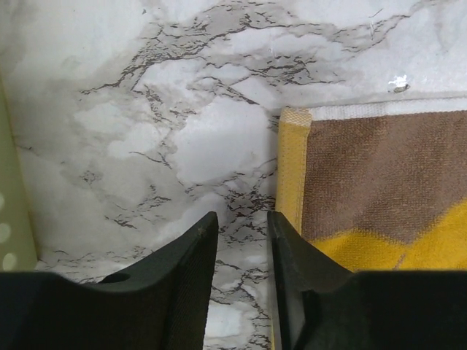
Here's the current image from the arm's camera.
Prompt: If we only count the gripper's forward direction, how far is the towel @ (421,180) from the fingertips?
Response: 2.4 centimetres

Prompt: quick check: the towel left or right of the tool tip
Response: right

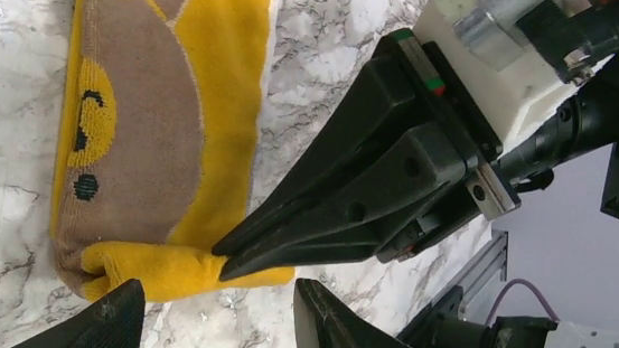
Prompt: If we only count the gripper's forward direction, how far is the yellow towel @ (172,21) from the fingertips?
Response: 15.3 centimetres

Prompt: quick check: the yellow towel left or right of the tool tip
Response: left

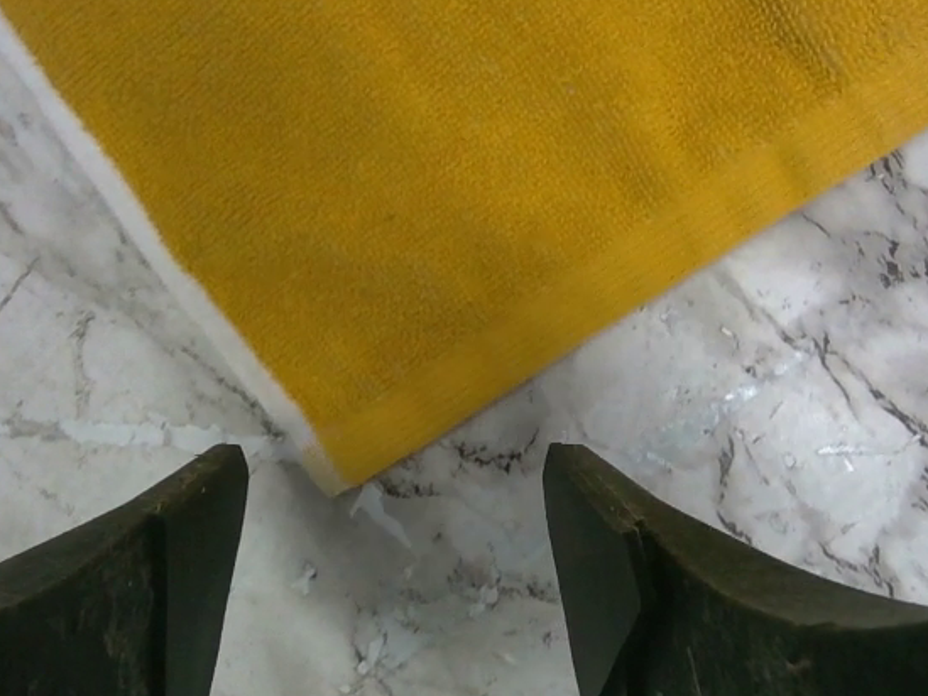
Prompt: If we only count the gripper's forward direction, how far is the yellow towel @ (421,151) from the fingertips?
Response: 4.7 centimetres

